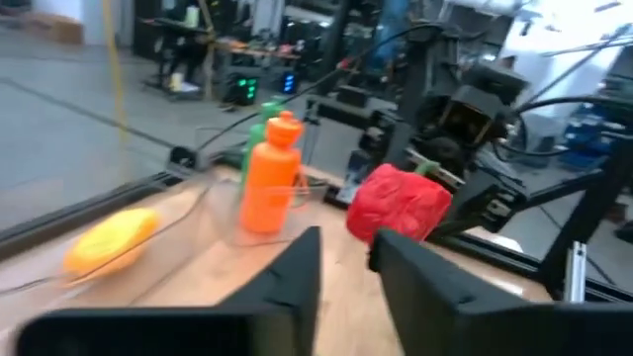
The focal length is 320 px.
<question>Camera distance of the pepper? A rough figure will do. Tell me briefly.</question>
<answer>Estimated at 272 millimeters.</answer>
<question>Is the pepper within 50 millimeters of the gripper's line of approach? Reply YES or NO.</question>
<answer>NO.</answer>
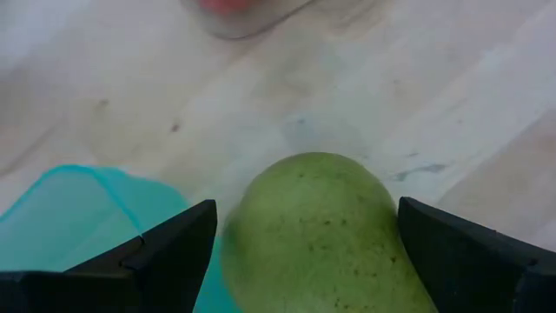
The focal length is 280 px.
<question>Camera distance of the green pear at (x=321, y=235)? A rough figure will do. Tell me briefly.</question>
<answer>Estimated at 96 millimeters.</answer>
